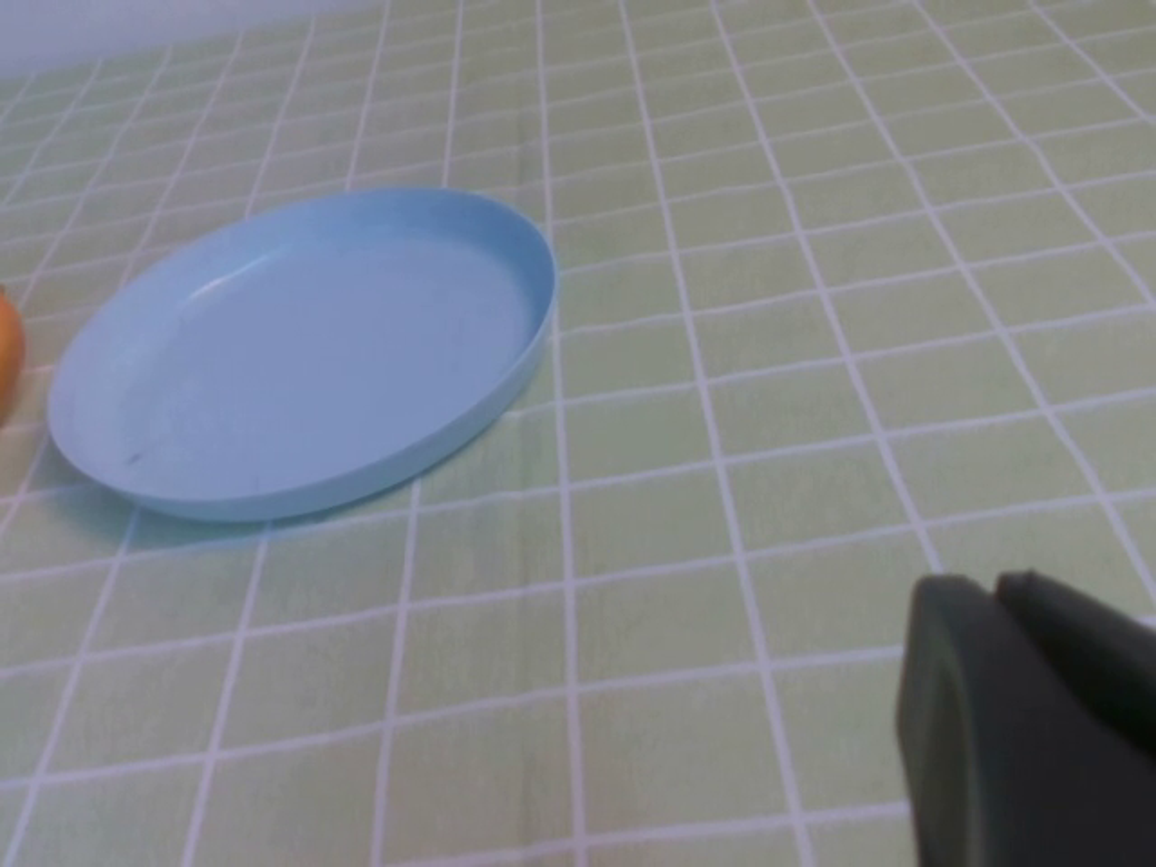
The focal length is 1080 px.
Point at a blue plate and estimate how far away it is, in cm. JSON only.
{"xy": [307, 353], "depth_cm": 40.2}
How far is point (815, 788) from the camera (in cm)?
24.9
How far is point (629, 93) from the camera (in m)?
0.531
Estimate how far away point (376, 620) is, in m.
0.302
